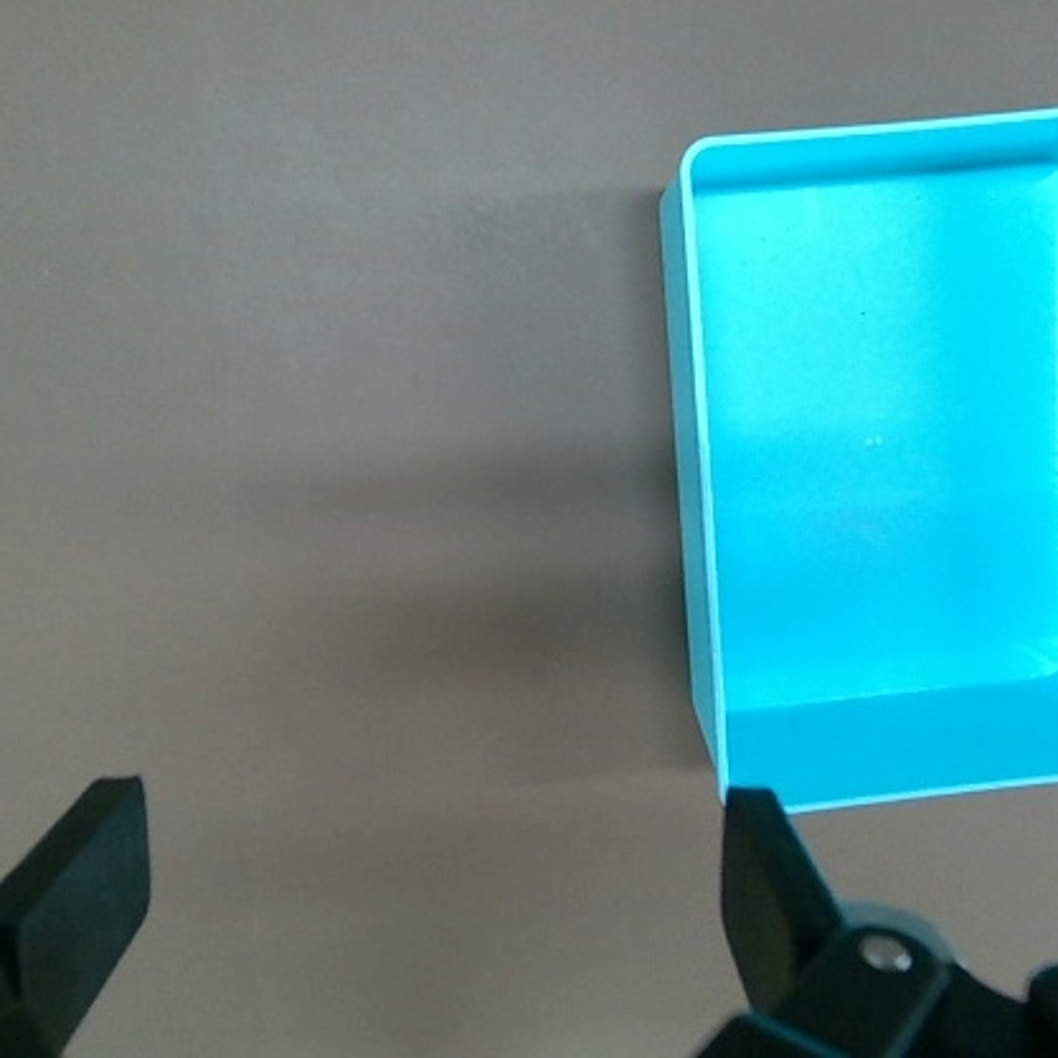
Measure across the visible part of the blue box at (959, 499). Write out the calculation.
Real size ≈ 31.8 cm
Edge pixels: (934, 124), (979, 790)
Size in the image = sqrt((979 - 934)^2 + (790 - 124)^2) = 668 px
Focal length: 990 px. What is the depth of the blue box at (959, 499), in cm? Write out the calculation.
Distance from the camera = focal length * real size / size in the image = 990 * 31.8 / 668 = 47.1 cm
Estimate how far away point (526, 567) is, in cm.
55.2
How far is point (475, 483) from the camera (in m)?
0.545
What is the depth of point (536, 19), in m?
0.510
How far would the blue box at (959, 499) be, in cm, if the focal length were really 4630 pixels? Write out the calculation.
Distance from the camera = focal length * real size / size in the image = 4630 * 31.8 / 668 = 220.4 cm
